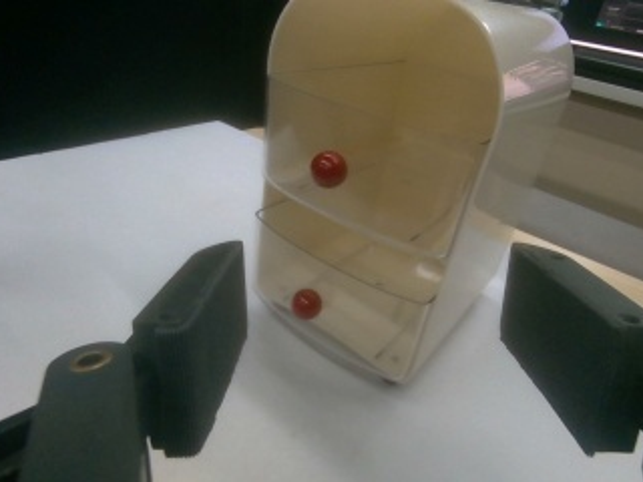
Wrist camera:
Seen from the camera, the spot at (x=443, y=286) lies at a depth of 8 inches.
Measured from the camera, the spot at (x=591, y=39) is 59 inches away.
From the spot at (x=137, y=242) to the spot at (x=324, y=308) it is 8 inches.
